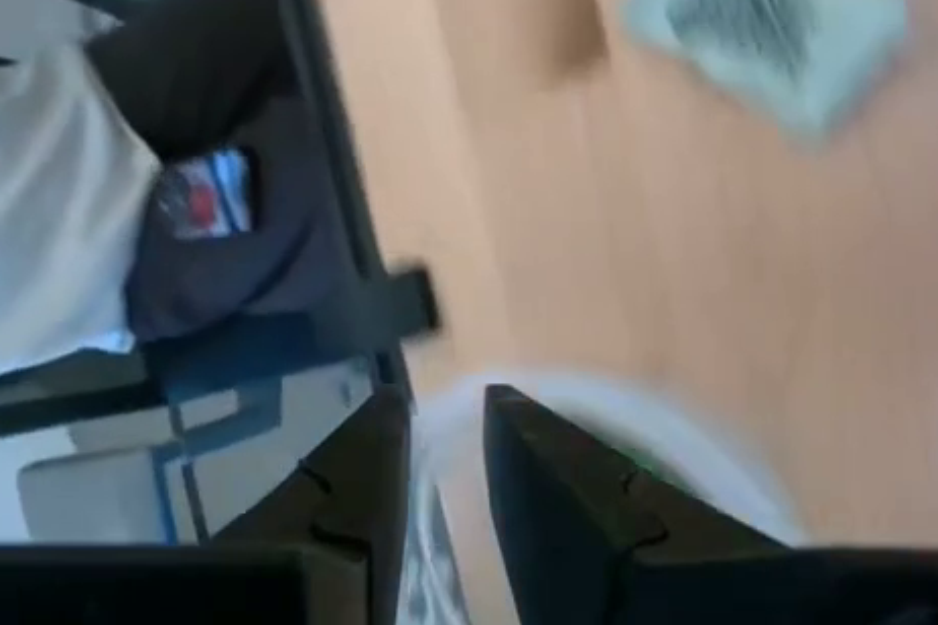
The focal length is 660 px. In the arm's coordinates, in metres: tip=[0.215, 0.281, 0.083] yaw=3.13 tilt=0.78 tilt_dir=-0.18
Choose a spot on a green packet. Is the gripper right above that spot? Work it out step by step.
Green packet: at (788, 31)
Where the gripper would land: (656, 313)
Gap right in the picture ≈ 0.022 m
Gap up in the picture ≈ 0.066 m
Picture right, in the arm's axes = (cos(yaw), sin(yaw)) = (cos(3.13), sin(3.13)) = (-1.000, 0.012)
Picture up, in the arm's axes = (-sin(yaw), cos(yaw)) = (-0.012, -1.000)
Move = gap right × picture right + gap up × picture up = 0.022 × (-1.000, 0.012) + 0.066 × (-0.012, -1.000) = (-0.023, -0.066) m
Target = tip + move = (0.215, 0.281) + (-0.023, -0.066) = (0.192, 0.215) m
Length of the move = √((-0.023)² + (-0.066)²) = 0.070 m
Lined up (within 0.02 m)? 0.070 ≥ 0.02, so no
